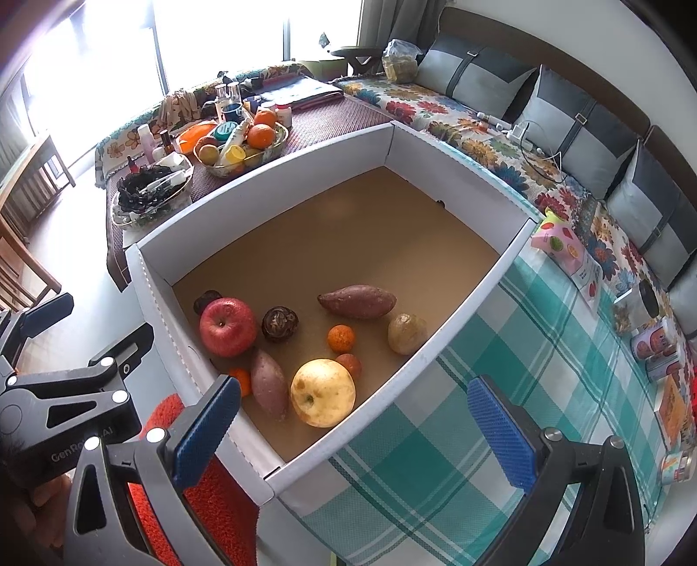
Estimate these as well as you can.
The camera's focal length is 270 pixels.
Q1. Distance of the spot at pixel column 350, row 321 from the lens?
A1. ~32.8 centimetres

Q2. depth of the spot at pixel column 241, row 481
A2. ~15.2 centimetres

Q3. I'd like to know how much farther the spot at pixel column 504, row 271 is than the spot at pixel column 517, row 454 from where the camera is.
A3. ~20.5 centimetres

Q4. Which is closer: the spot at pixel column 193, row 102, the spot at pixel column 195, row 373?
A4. the spot at pixel column 195, row 373

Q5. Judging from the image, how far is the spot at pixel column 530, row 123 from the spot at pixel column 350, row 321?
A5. ~122.7 centimetres

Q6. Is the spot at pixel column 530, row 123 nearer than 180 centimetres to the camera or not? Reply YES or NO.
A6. YES

